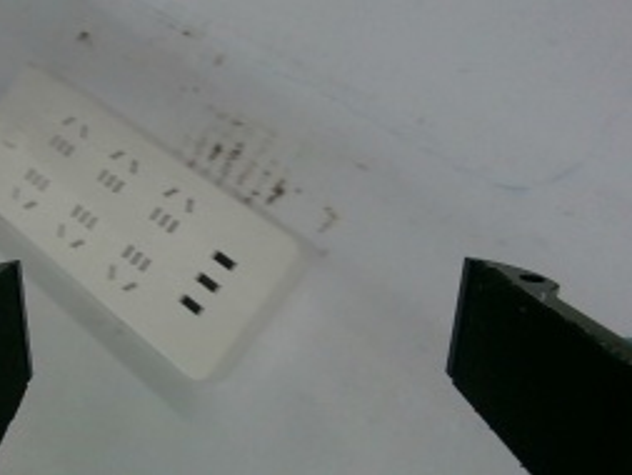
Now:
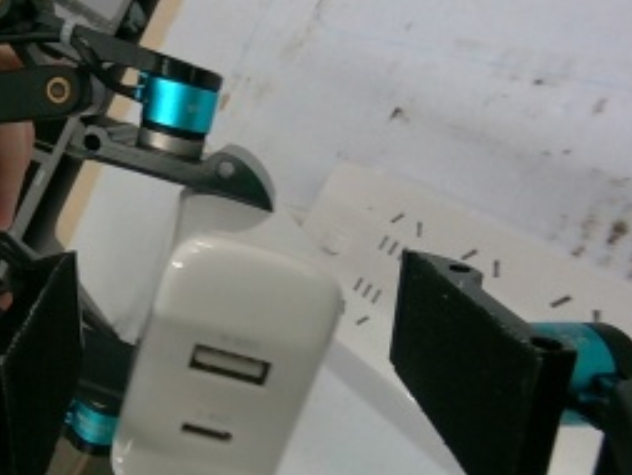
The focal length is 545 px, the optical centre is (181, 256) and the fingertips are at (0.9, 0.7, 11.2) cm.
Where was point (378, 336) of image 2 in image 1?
[48, 219]
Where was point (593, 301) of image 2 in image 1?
[190, 193]
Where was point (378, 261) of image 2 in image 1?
[48, 154]
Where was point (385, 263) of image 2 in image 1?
[54, 157]
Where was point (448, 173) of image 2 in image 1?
[115, 94]
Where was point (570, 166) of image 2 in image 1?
[196, 100]
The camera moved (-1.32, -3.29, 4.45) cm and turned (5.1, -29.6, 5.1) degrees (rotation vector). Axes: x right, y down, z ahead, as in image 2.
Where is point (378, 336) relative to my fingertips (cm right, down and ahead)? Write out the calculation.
Same point in image 1: (48, 219)
Lens distortion: small
With the camera's turn undone = (48, 219) rotated by (-5.1, 29.6, -5.1) degrees = (335, 268)
Disparity in y = 268 - 336 = -68 px
Pixels from centre = 268 - 256 = 12 px
Depth = (focal length * move down - pixels from centre * move ahead) / disparity = (545 * (-3.29) - 12 * 4.45) / (-68) = (-1793.05 - 53.4) / (-68) = -1846.45 / (-68) = 27.2 cm
Right of the camera = (x - centre x) * depth / focal length = (378 - 181) * 27.2 / 545 = 9.8 cm
Down from the camera = (y - centre y) * depth / focal length = (336 - 256) * 27.2 / 545 = 4.0 cm
Offset = (right, down, depth) - fingertips = (9.8, 4.0, 27.2) - (0.9, 0.7, 11.2) = (8.9, 3.3, 16.0) cm
Between the fingers? no
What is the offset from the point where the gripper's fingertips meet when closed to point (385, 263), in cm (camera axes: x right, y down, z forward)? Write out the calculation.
Same point in image 1: (54, 157)
Lens distortion: small
With the camera's turn undone = (54, 157) rotated by (-5.1, 29.6, -5.1) degrees = (336, 205)
Disparity in y = 205 - 263 = -58 px
Pixels from centre = 205 - 256 = -51 px
Depth = (focal length * move down - pixels from centre * move ahead) / disparity = (545 * (-3.29) - (-51) * 4.45) / (-58) = (-1793.05 - (-226.95)) / (-58) = -1566.1 / (-58) = 27.0 cm
Right of the camera = (x - centre x) * depth / focal length = (385 - 181) * 27.0 / 545 = 10.1 cm
Down from the camera = (y - centre y) * depth / focal length = (263 - 256) * 27.0 / 545 = 0.3 cm
Offset = (right, down, depth) - fingertips = (10.1, 0.3, 27.0) - (0.9, 0.7, 11.2) = (9.2, -0.4, 15.8) cm
Between the fingers? no
